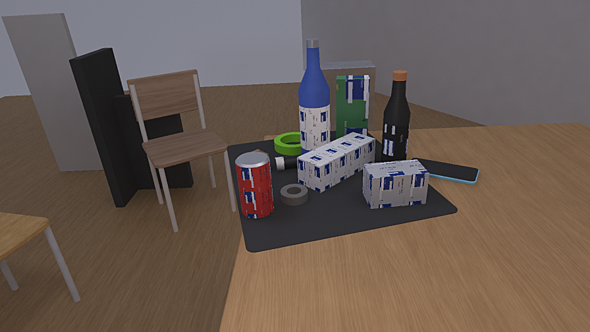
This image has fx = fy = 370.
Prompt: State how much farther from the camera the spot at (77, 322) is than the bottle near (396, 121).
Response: 821 mm

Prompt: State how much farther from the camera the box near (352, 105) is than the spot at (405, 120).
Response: 140 mm

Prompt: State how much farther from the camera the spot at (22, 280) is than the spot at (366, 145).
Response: 1033 mm

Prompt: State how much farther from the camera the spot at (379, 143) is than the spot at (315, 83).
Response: 182 mm

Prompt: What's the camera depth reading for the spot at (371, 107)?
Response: 2488 mm

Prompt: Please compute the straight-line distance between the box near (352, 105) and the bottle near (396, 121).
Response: 172 mm

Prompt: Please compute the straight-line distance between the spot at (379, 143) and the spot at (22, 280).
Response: 1987 mm

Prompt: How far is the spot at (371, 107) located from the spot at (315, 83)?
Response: 1714 mm

